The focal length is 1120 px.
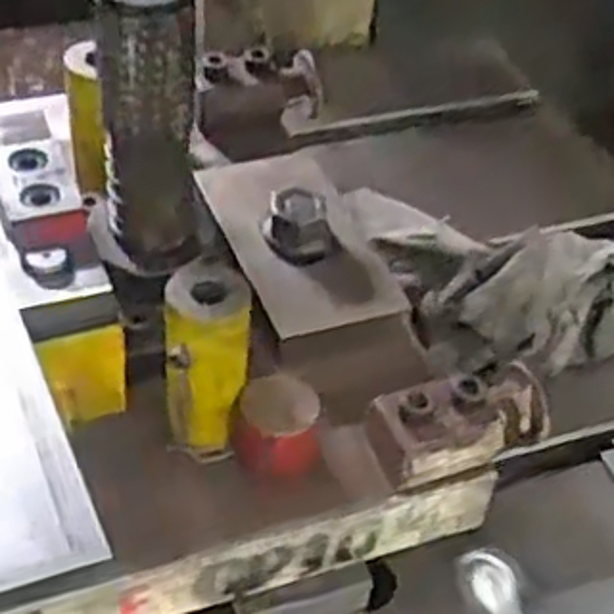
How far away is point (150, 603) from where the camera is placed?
0.541 metres

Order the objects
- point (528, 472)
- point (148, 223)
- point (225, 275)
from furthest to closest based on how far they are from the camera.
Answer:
point (528, 472), point (148, 223), point (225, 275)

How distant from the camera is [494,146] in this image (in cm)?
96.9

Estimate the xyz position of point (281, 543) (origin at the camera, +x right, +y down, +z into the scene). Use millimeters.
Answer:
(-13, 119, 556)

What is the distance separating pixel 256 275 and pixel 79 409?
131mm

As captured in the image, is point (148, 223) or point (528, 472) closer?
point (148, 223)

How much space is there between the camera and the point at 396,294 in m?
0.645

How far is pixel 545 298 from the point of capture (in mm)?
779

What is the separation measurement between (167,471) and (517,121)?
0.530 m

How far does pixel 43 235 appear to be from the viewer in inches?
21.72

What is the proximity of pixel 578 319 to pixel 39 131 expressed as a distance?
39.7cm

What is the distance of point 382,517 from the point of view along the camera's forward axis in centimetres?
58.0

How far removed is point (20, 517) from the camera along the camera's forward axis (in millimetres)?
441

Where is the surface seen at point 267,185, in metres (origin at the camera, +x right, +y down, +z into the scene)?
(-0.024, -0.075, 0.698)

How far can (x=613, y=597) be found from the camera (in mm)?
658

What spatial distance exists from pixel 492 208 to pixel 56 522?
0.623m

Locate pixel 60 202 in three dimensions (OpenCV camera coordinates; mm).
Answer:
(-123, -52, 563)

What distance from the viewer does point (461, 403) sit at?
1.842ft

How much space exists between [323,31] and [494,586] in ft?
2.435

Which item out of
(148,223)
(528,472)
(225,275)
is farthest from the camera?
(528,472)

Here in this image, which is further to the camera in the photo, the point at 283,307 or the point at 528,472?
the point at 528,472

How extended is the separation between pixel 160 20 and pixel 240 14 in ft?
1.752

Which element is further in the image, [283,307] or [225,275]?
[283,307]
